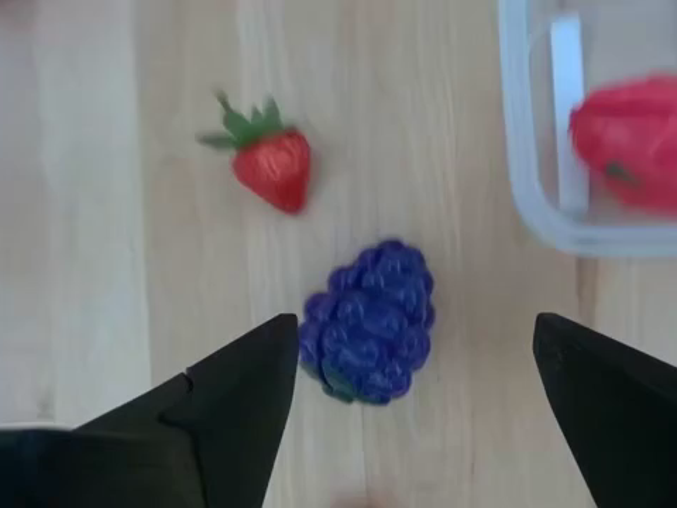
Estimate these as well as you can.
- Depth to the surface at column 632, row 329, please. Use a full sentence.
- Relative to the camera, the surface at column 632, row 329 sits at a depth of 17.7 cm.
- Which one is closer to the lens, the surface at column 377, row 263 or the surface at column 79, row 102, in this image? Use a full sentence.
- Comparing the surface at column 377, row 263 and the surface at column 79, row 102, the smaller distance from the camera belongs to the surface at column 377, row 263.
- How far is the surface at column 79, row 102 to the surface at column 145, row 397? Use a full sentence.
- The distance of the surface at column 79, row 102 from the surface at column 145, row 397 is about 19.6 cm.
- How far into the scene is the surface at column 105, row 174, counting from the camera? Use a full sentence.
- The distance from the camera to the surface at column 105, row 174 is 21.5 cm.
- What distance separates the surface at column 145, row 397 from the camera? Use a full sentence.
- Along the camera's viewing axis, the surface at column 145, row 397 is 6.9 cm out.
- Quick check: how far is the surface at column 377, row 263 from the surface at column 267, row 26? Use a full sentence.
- The surface at column 377, row 263 and the surface at column 267, row 26 are 12.0 cm apart.
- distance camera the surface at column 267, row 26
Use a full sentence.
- The z-distance from the camera to the surface at column 267, row 26 is 20.5 cm.
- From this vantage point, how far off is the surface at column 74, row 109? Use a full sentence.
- The estimated depth of the surface at column 74, row 109 from the camera is 21.8 cm.
